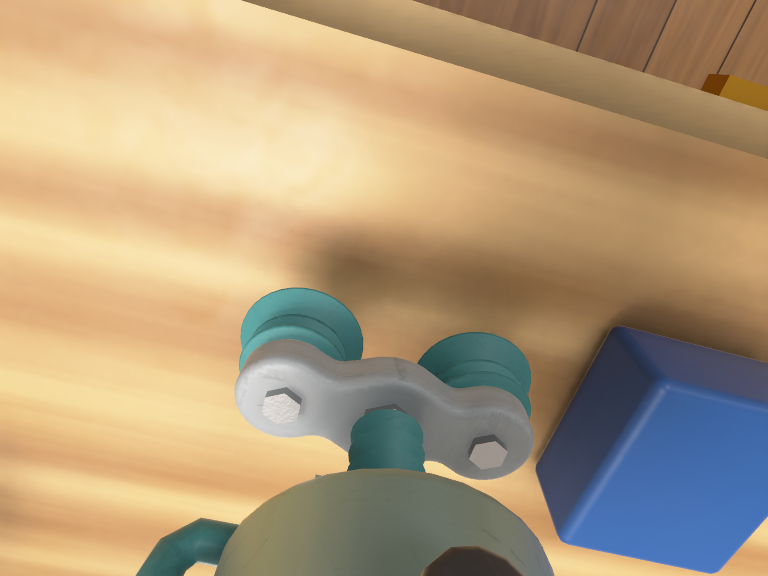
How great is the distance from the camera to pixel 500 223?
15.1 cm

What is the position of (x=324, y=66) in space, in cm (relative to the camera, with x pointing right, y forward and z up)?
(-1.6, 13.2, 6.1)

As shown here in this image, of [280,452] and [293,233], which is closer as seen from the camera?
[293,233]

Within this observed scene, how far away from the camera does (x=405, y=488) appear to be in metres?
0.06

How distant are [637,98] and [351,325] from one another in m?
0.20

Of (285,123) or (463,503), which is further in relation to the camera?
(285,123)

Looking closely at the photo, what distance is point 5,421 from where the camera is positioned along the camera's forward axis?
189 mm

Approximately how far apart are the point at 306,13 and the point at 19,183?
0.14 meters

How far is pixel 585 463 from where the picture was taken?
0.16 metres

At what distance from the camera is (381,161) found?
143mm

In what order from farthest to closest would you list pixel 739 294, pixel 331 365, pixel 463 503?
1. pixel 739 294
2. pixel 331 365
3. pixel 463 503

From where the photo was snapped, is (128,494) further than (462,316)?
Yes

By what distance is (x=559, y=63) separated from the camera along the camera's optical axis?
0.23 meters

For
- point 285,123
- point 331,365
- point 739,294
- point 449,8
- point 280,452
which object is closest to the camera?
point 331,365

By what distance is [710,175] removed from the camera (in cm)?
14.3

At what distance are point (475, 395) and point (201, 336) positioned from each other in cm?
10.4

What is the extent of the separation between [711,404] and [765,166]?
0.235 feet

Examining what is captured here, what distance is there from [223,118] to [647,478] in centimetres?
16.5

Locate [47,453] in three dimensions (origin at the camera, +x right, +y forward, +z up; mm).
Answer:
(-137, 196, -67)

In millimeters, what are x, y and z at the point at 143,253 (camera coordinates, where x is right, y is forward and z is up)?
(-78, 157, 11)

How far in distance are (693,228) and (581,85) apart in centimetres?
11.6

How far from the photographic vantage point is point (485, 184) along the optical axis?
0.14 meters

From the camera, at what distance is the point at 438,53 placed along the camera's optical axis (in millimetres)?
229
